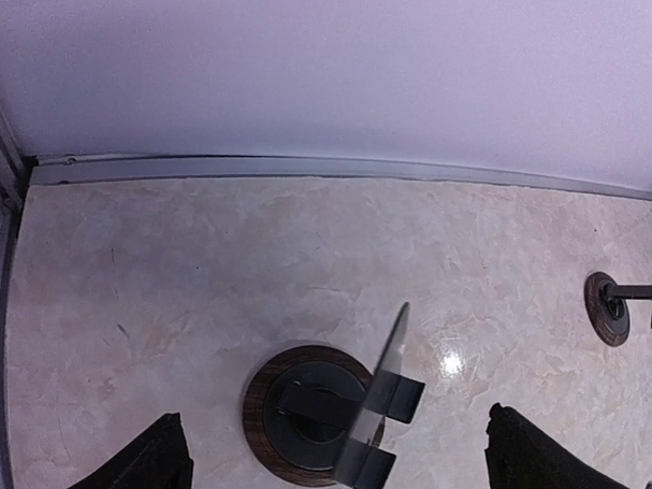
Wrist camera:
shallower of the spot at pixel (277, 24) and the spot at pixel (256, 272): The spot at pixel (277, 24).
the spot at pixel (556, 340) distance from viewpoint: 31.6 centimetres.
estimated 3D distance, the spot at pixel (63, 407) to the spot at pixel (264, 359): 13.9 centimetres.
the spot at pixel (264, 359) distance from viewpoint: 23.8 centimetres.
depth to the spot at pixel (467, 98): 31.0 centimetres.
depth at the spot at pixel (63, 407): 18.2 centimetres.
